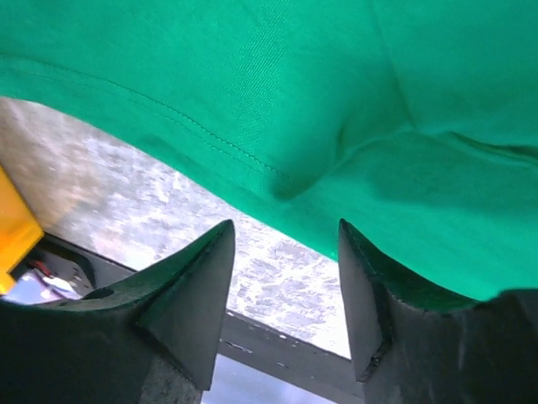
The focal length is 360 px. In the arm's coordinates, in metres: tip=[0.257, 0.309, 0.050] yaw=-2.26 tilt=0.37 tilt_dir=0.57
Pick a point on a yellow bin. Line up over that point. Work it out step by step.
Yellow bin: pixel (21, 231)
Going straight down, the gripper lands at: (306, 187)
Error right in the image ≈ -0.265 m
Error up in the image ≈ -0.133 m
Image right, in the arm's axes = (cos(yaw), sin(yaw)) = (cos(-2.26), sin(-2.26)) = (-0.636, -0.772)
Image up, in the arm's axes = (-sin(yaw), cos(yaw)) = (0.772, -0.636)
Move = error right * image right + error up * image up = -0.265 * (-0.636, -0.772) + (-0.133) * (0.772, -0.636) = (0.066, 0.289) m
Target = tip + move = (0.257, 0.309) + (0.066, 0.289) = (0.323, 0.598) m
Distance to move = sqrt(0.066^2 + 0.289^2) = 0.296 m
Lined up before moving (within 0.02 m)? 0.296 >= 0.02, so no
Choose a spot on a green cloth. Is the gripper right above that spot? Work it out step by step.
Green cloth: pixel (400, 102)
Going straight down, the gripper lands at: (306, 187)
Error right in the image ≈ 0.034 m
Error up in the image ≈ 0.050 m
Image right, in the arm's axes = (cos(yaw), sin(yaw)) = (cos(-2.26), sin(-2.26)) = (-0.636, -0.772)
Image up, in the arm's axes = (-sin(yaw), cos(yaw)) = (0.772, -0.636)
Move = error right * image right + error up * image up = 0.034 * (-0.636, -0.772) + 0.050 * (0.772, -0.636) = (0.017, -0.058) m
Target = tip + move = (0.257, 0.309) + (0.017, -0.058) = (0.274, 0.251) m
Distance to move = sqrt(0.017^2 + (-0.058)^2) = 0.060 m
Lined up (within 0.02 m)? 0.060 >= 0.02, so no
